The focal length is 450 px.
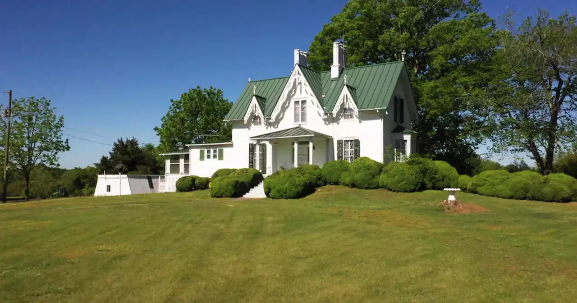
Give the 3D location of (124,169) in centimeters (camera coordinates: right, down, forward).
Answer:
(-1829, 198, 5019)

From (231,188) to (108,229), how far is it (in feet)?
38.4

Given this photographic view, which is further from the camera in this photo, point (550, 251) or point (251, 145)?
point (251, 145)

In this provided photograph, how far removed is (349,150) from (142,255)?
21.4 meters

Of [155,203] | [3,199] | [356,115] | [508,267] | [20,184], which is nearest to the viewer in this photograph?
[508,267]

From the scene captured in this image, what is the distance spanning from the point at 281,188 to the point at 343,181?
13.2ft

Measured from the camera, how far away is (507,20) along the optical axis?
30078mm

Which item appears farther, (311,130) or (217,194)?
(311,130)

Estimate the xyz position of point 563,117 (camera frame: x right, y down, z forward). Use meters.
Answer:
(17.71, -2.22, 29.06)

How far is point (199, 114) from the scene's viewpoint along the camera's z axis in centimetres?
5475

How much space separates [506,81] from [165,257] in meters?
27.7

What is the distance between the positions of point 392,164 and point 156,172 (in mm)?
42342

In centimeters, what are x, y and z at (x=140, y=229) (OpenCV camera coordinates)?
(-476, 252, 1453)

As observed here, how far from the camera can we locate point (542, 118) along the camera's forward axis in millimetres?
28922

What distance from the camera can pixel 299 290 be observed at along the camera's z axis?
8.39 m

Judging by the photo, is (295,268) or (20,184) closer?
(295,268)

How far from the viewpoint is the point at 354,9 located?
3844 centimetres

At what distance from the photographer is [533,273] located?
8.80 meters

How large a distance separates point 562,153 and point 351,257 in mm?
24821

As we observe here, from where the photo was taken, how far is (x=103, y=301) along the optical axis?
8.12 metres

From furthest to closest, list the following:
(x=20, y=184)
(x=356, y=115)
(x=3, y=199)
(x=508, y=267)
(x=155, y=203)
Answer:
(x=20, y=184), (x=3, y=199), (x=356, y=115), (x=155, y=203), (x=508, y=267)

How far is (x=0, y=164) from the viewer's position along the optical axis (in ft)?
155

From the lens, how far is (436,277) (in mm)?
8773
